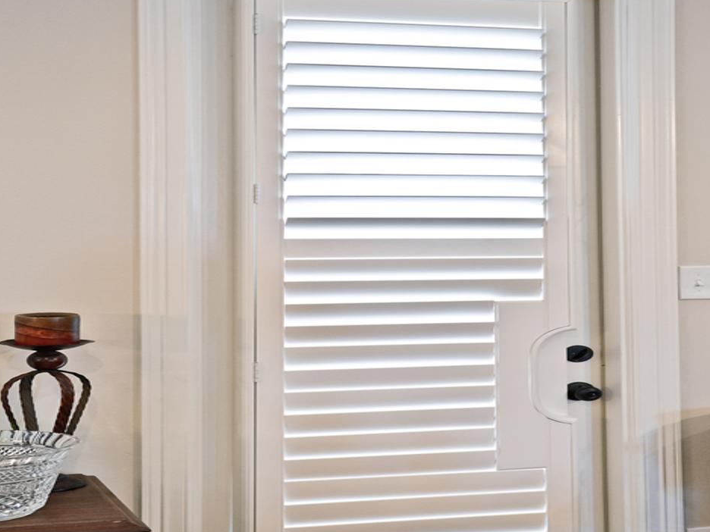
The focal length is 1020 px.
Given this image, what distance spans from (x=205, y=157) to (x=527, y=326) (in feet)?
3.45

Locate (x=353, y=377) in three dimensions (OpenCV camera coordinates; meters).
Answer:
(0.00, 0.32, 2.89)

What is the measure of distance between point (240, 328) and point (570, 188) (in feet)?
3.48

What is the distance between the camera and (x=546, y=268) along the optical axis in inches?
119

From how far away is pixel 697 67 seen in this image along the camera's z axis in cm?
308

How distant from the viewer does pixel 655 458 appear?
301 centimetres

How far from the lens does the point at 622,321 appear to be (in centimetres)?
301

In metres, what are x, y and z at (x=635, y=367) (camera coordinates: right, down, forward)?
(0.82, 0.30, 3.00)

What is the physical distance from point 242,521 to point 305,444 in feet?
0.91

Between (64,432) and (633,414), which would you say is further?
(633,414)

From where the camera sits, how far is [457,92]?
2.98 metres

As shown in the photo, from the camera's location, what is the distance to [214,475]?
2856mm

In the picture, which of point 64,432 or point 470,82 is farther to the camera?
point 470,82

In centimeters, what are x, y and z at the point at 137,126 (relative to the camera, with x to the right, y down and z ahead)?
(-58, -37, 272)

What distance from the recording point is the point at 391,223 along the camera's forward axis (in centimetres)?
293

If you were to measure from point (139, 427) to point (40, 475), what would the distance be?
66 centimetres

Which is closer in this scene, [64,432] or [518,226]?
[64,432]

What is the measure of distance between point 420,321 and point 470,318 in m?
0.15

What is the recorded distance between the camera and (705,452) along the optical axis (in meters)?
3.05

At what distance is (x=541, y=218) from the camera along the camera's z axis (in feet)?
9.91

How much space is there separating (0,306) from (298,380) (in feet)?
2.71
